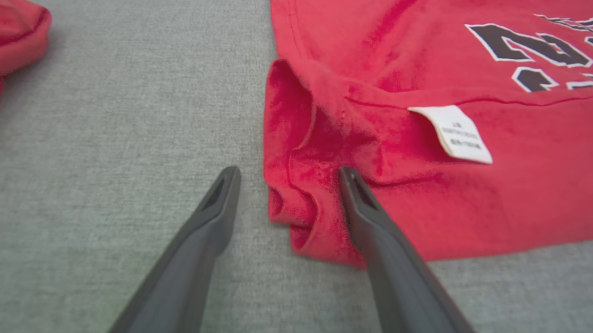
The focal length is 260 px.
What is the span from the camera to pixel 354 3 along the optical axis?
18.3cm

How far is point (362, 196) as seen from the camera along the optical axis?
90mm

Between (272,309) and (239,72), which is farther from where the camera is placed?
(239,72)

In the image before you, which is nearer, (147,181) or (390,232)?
(390,232)

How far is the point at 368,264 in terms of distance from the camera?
0.077 metres

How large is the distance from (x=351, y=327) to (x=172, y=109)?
0.115m

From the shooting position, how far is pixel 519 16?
18.8cm

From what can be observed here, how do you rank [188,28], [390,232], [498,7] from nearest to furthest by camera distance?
[390,232] < [188,28] < [498,7]

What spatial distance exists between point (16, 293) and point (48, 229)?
22 millimetres

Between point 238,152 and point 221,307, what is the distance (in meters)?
0.058

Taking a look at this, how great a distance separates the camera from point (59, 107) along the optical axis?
11.9 cm

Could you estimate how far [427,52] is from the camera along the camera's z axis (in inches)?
5.94

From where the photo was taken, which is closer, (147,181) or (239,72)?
(147,181)

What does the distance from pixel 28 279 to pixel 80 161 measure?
1.79 inches

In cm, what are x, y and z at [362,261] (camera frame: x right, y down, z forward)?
(2.2, 3.3, 8.9)

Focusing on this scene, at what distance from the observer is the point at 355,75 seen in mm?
138

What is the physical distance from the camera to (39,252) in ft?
0.286

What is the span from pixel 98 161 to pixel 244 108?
0.065 meters

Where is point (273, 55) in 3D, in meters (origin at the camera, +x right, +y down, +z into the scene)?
(-0.013, -0.063, 0.145)

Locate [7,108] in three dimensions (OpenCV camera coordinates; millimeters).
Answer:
(-140, -28, 117)

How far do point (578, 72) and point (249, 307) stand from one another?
0.228 metres

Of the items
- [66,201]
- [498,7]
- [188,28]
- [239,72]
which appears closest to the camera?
[66,201]

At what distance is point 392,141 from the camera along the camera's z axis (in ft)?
0.363
